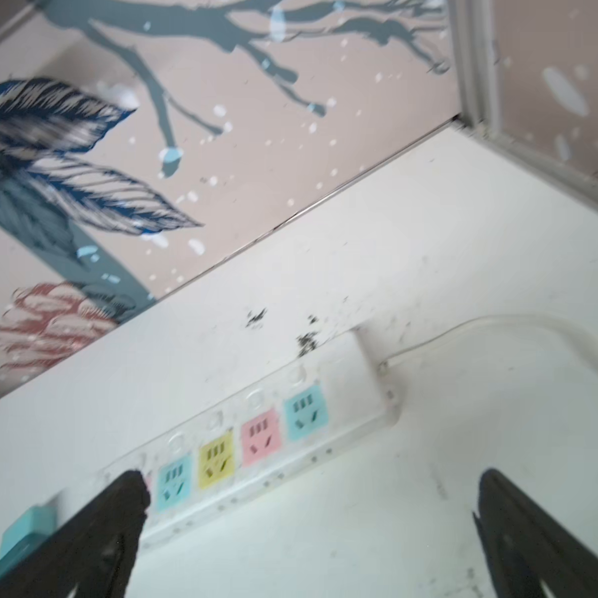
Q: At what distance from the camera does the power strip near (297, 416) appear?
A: about 27 cm
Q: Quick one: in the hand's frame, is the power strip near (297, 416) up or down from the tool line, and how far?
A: 11 cm down
